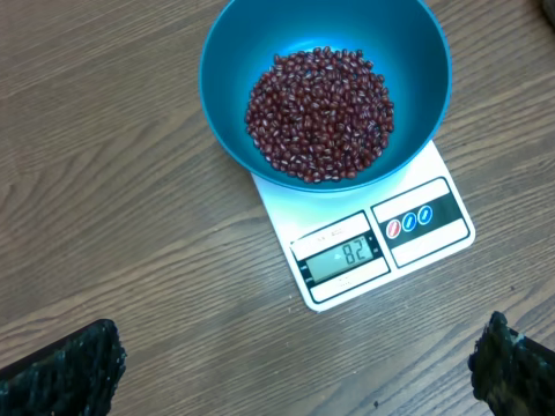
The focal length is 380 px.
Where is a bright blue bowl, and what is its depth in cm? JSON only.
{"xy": [261, 28], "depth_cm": 29.2}
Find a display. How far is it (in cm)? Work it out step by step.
Location: (346, 254)
Endpoints: (310, 271), (368, 246)
Span in the image = √((368 - 310)² + (271 - 246)²) = 63 px
Physical span ≈ 5.1 cm
Depth = focal length · physical span / span in the image = 380 · 5.1 / 63 = 30.8 cm
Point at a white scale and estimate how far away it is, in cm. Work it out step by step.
Location: (364, 235)
Endpoints: (282, 246), (449, 176)
Span in the image = √((449 - 282)² + (246 - 176)²) = 181 px
Physical span ≈ 15.2 cm
Depth = focal length · physical span / span in the image = 380 · 15.2 / 181 = 31.9 cm
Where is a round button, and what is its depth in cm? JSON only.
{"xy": [426, 212], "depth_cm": 31.2}
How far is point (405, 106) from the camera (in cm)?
29.6
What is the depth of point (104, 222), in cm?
34.0
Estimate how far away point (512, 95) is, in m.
0.349
